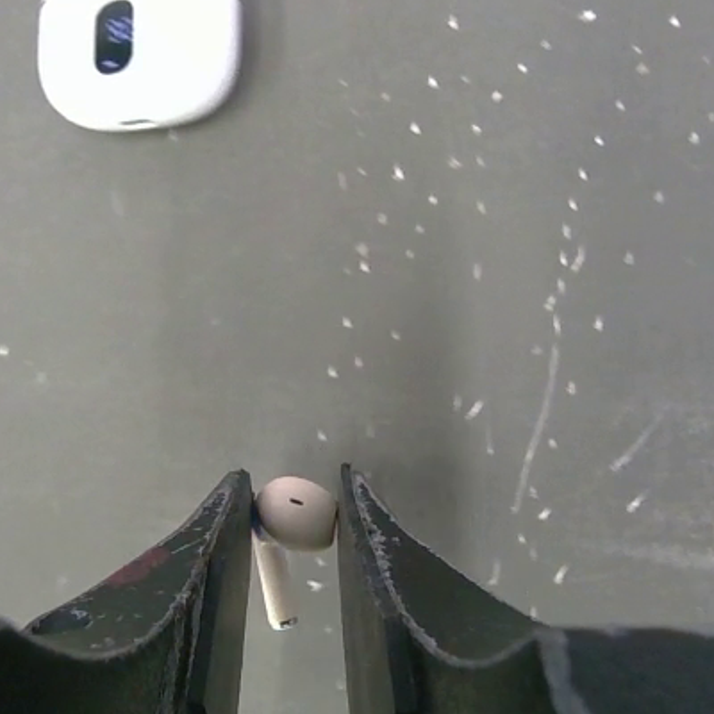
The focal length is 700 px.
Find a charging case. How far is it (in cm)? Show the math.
Pixel: (138, 41)
Opposite edges: (38, 44), (240, 44)
Size in pixels = 240 - 38 = 202 px
Physical size: about 5.3 cm
Distance from the camera = focal length * physical size / size in pixels = 700 * 5.3 / 202 = 18.4 cm
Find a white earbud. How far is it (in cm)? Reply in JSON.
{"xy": [297, 509], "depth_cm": 14.7}
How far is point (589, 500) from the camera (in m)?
0.154
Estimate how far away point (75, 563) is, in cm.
18.9
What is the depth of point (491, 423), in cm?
16.1
